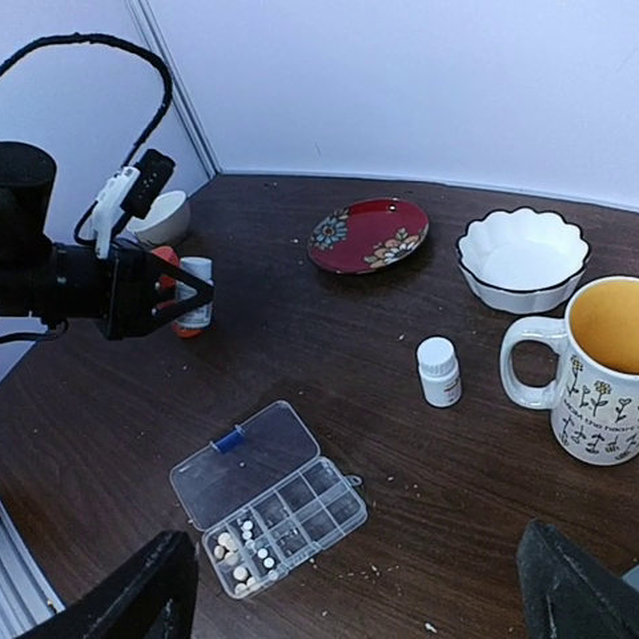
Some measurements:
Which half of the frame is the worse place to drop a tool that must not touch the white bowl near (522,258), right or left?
right

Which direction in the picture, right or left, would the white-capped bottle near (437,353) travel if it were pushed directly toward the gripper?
left

